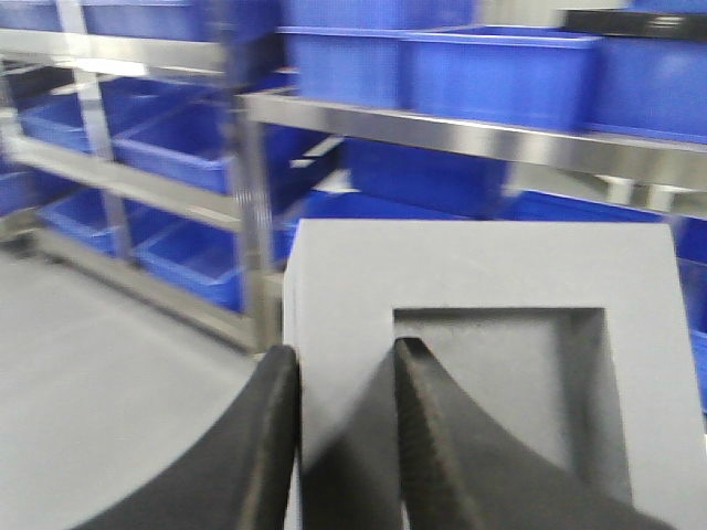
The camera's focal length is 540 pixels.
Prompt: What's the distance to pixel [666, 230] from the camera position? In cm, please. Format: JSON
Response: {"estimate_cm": 13.1}

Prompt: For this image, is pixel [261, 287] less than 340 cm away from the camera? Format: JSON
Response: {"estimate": true}

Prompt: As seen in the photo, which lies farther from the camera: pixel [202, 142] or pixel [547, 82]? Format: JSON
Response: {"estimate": "pixel [202, 142]"}

